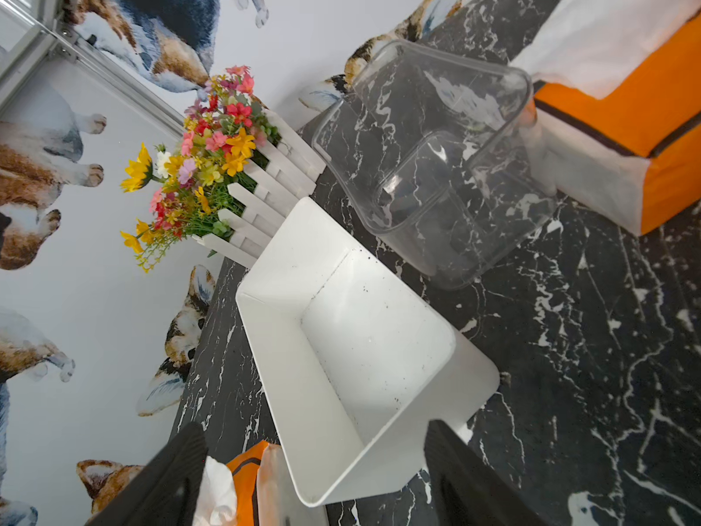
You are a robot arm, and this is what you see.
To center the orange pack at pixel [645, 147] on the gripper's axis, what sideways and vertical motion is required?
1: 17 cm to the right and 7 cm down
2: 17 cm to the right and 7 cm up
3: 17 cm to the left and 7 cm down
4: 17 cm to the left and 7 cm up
2: 17 cm to the right and 7 cm up
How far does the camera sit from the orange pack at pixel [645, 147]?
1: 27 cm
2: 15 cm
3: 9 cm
2: 15 cm
